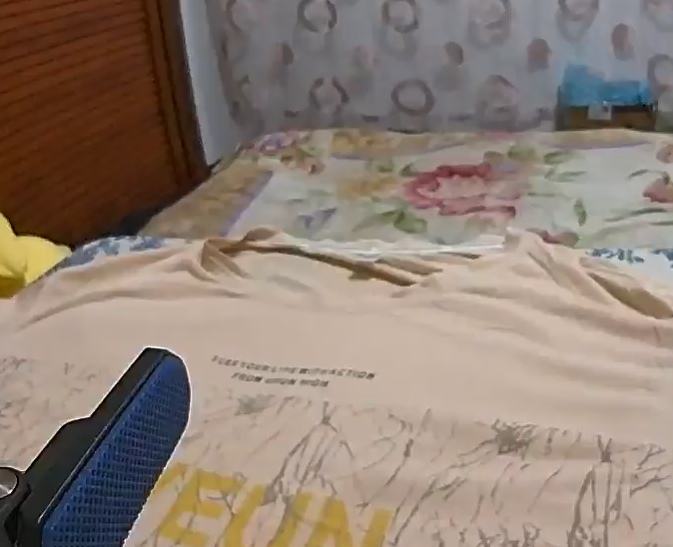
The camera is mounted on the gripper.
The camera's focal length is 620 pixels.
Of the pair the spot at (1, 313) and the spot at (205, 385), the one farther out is the spot at (1, 313).
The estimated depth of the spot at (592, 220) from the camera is 3.4 ft.
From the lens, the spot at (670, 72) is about 6.0 ft away.
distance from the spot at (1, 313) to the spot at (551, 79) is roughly 6.5 ft
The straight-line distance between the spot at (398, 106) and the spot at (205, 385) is 6.5 ft.
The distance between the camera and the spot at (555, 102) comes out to 6.6 ft.
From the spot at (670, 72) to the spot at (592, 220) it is 3.9 ft.
